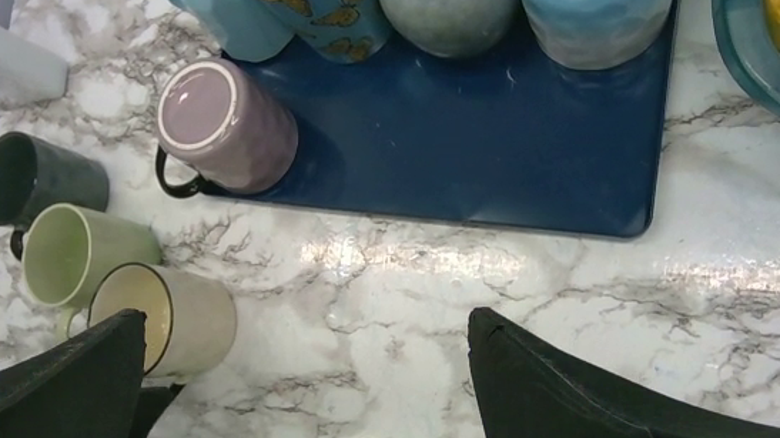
**Question:** If a robot misplaced the lilac mug at <224, 126> onto the green mug at <74, 243>'s location, which direction in the image fixes it, left or right?
**Answer:** right

**Question:** In which direction, rightward or leftward from the camera, would a sideways sweep of the lilac mug at <224, 126> bring it into contact with the green mug at <74, 243>?
**Answer:** leftward

**Question:** Suppose the planner flips the frame vertically. Which side, right or left, holds the dark blue tray at <509, 139>?
**Answer:** right

